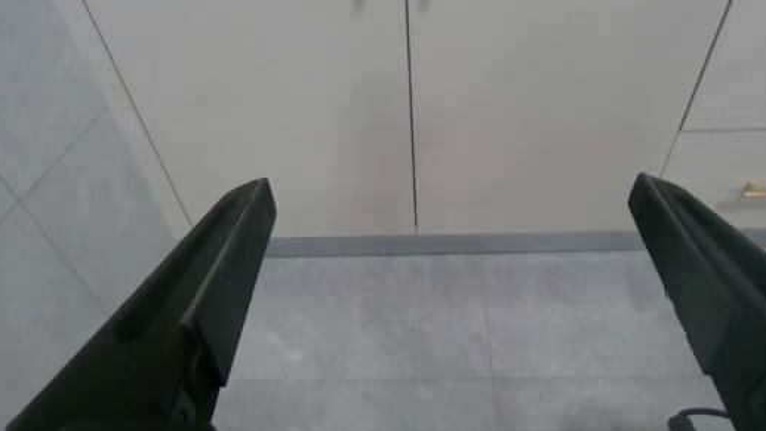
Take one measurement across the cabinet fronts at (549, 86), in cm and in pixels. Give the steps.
Real size ≈ 41.6 cm
Edge pixels: (414, 86), (694, 86)
Size in the image = 694 − 414 = 280 px
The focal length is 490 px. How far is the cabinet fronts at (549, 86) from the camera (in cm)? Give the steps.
Depth = focal length × real size / size in the image = 490 × 41.6 / 280 = 72.8 cm
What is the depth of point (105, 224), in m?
0.708
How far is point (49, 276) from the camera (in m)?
0.600
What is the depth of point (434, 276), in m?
1.005
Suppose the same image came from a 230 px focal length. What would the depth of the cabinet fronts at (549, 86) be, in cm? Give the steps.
Depth = focal length × real size / size in the image = 230 × 41.6 / 280 = 34.2 cm
